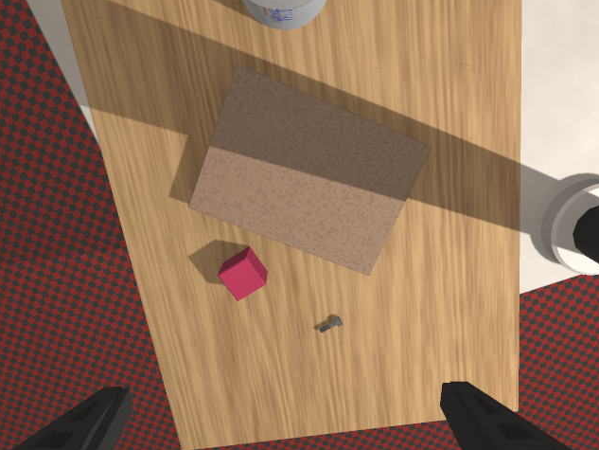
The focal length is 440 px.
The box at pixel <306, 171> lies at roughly 39 centimetres from the camera.
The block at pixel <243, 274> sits 40 centimetres from the camera.
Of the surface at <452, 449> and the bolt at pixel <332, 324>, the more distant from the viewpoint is the surface at <452, 449>.
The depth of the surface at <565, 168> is 41 centimetres.
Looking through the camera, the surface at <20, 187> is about 112 centimetres away.
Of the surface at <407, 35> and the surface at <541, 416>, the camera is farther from the surface at <541, 416>.
